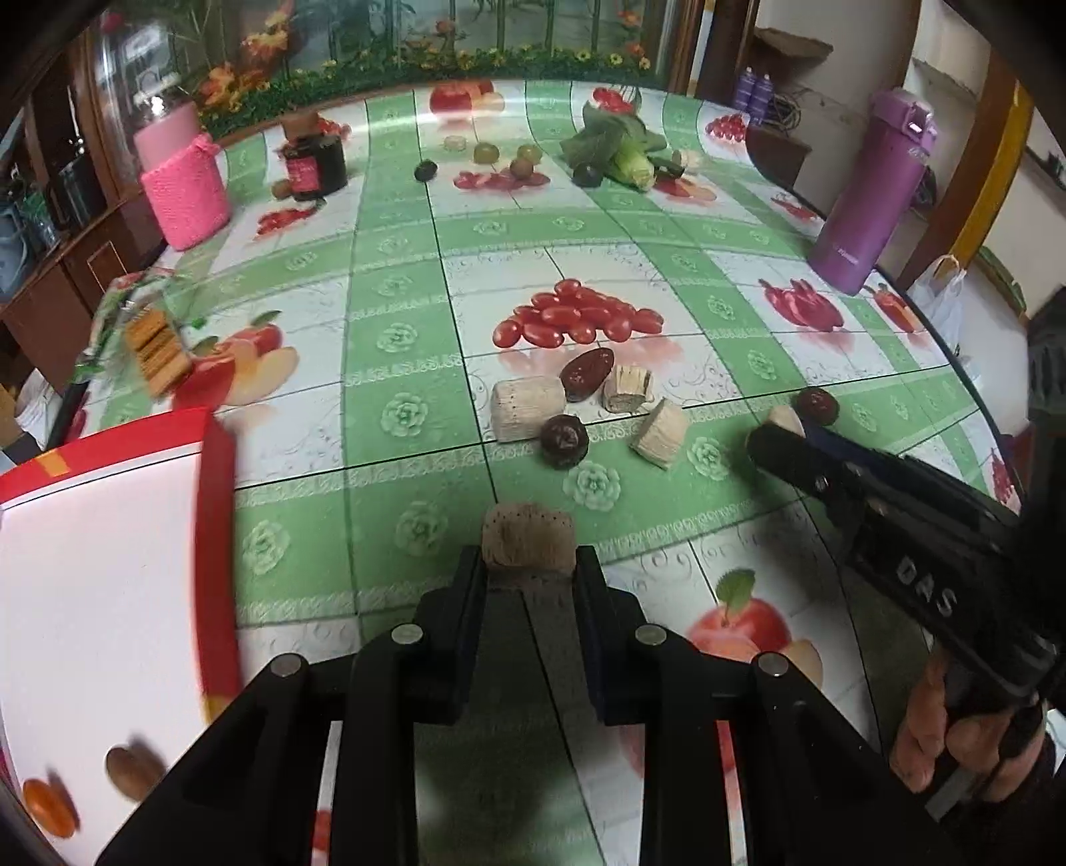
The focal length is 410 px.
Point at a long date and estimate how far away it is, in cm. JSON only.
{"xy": [587, 372], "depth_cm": 17.2}
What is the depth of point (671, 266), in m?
0.249
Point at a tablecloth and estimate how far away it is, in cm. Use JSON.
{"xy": [399, 253], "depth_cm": 23.7}
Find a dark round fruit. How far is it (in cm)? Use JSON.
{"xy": [565, 439], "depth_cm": 14.3}
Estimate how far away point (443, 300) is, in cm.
21.1
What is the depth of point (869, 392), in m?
0.209
